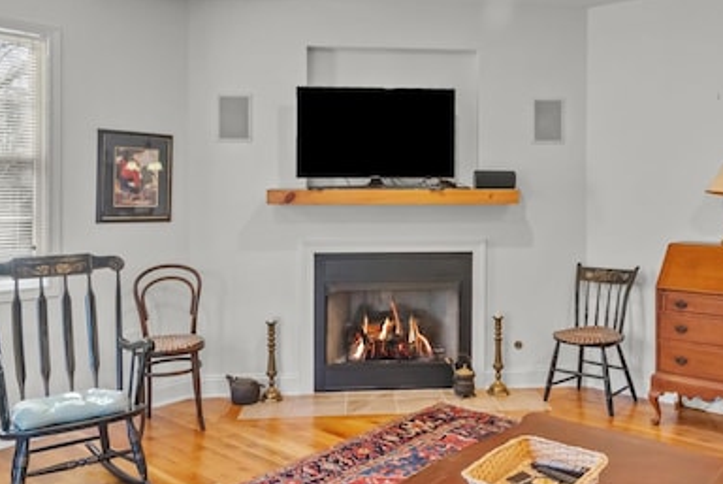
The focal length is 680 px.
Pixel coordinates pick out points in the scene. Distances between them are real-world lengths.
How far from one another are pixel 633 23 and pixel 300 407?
3.27m

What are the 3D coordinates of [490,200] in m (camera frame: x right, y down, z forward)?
(0.84, -0.27, 4.34)

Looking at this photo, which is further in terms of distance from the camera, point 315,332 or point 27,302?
point 315,332

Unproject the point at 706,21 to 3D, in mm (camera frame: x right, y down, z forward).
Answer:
(2105, -1339, 4027)

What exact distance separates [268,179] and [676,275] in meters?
2.61

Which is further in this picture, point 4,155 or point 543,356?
point 543,356

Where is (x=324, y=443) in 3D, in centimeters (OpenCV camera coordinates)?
(-19, 108, 358)

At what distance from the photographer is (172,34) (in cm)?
447

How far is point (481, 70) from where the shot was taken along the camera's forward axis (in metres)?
4.56

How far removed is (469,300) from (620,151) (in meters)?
1.42

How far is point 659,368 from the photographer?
3.76 metres

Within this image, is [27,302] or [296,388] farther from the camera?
[296,388]

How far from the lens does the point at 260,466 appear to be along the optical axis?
329 cm

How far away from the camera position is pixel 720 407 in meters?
4.00

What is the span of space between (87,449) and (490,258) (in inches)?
106

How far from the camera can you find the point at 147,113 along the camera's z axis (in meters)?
4.36

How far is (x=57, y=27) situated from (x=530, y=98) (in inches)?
114

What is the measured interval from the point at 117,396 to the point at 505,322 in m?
2.61

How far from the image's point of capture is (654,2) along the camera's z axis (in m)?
4.25

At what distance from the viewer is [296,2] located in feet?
14.8

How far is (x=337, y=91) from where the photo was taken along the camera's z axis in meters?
4.42
